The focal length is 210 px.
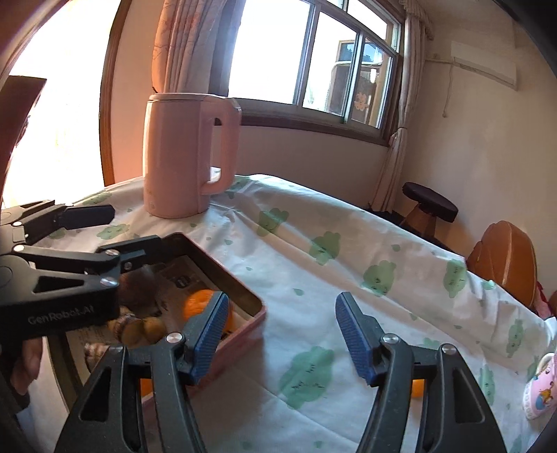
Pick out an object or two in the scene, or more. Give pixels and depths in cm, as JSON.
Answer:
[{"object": "cloth", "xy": [306, 279], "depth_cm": 27.1}]

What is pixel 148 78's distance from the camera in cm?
59.5

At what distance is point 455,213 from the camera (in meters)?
1.39

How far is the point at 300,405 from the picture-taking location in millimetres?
140

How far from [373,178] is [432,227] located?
0.79 metres

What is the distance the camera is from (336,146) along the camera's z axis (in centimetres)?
149.2

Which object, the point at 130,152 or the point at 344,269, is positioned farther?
the point at 130,152

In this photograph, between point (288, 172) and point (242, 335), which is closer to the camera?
point (242, 335)

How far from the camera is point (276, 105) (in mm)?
1124

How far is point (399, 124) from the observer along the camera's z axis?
1670 mm

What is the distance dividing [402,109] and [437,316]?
7.059 feet

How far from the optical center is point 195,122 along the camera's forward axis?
0.896 ft

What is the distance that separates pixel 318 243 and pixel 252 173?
1041 millimetres

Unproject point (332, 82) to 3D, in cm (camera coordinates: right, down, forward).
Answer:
(39.1, -120.0, 126.6)

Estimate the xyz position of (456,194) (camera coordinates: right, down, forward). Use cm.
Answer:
(182.2, -47.6, 162.9)

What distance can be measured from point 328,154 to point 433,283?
1.45 meters

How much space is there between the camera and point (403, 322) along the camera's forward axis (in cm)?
22.5

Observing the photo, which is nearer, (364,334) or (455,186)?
(364,334)
